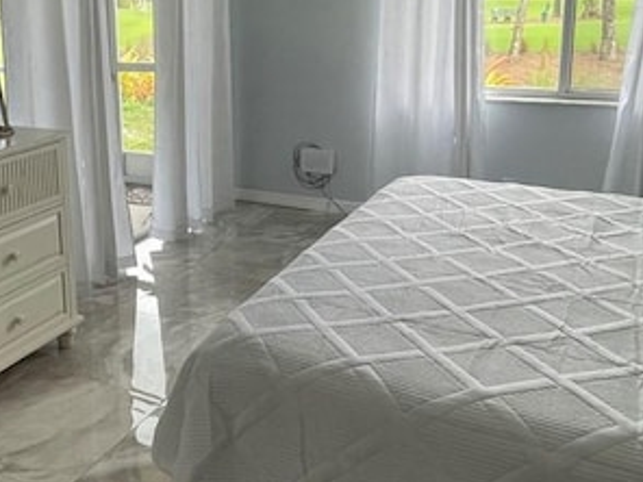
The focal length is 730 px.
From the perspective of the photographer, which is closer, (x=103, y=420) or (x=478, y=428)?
(x=478, y=428)

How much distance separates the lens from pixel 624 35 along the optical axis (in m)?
4.10

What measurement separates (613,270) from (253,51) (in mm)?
3050

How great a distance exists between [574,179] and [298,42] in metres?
1.78

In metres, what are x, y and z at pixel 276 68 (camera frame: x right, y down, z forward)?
(-0.29, -1.13, 4.70)

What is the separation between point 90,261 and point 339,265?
5.75 ft

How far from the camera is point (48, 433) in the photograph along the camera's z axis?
2402mm

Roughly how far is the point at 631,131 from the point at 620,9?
668 mm

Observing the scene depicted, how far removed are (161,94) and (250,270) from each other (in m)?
1.12

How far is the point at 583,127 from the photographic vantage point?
14.0ft

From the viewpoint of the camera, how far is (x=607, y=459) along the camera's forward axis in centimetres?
148

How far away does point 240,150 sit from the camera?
196 inches

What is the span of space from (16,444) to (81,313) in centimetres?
102

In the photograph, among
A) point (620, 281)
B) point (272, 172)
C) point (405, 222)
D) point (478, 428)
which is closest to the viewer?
point (478, 428)

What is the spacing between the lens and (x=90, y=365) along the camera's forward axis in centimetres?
285

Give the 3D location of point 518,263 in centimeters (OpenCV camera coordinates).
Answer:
(56, 5, 230)

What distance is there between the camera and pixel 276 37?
4625mm

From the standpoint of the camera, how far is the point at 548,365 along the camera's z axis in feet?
5.64

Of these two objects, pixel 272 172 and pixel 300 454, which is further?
pixel 272 172

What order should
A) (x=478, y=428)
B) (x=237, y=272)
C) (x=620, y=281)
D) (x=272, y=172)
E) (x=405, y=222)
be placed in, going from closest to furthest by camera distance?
(x=478, y=428) → (x=620, y=281) → (x=405, y=222) → (x=237, y=272) → (x=272, y=172)

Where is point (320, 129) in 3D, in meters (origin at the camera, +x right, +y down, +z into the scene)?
(-0.02, -0.72, 4.72)

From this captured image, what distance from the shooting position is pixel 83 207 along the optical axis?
3428 millimetres

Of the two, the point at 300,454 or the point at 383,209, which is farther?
the point at 383,209
